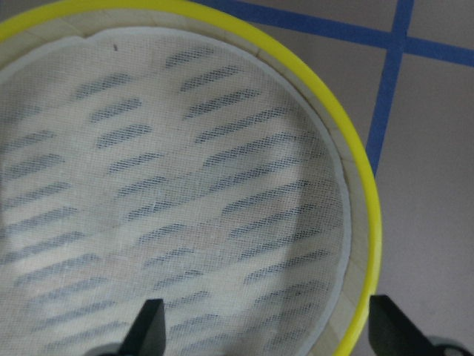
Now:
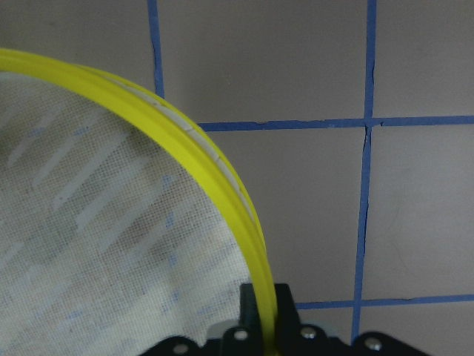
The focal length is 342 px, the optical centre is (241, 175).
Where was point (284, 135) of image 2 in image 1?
out of view
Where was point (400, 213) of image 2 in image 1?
out of view
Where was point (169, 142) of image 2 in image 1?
moved
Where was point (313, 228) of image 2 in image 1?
out of view
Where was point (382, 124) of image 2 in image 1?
out of view
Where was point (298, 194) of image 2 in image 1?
out of view
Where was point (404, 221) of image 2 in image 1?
out of view
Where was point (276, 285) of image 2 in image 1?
on the gripper
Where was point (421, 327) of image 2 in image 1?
out of view
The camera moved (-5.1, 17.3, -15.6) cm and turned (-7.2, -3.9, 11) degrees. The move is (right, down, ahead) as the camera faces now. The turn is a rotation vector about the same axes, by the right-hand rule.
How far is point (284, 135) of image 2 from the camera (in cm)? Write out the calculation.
In image 1: out of view, so can't triangulate
Depth by eye ~ 39.9 cm
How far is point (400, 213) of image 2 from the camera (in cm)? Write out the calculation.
In image 1: out of view, so can't triangulate
Depth by eye ~ 42.7 cm
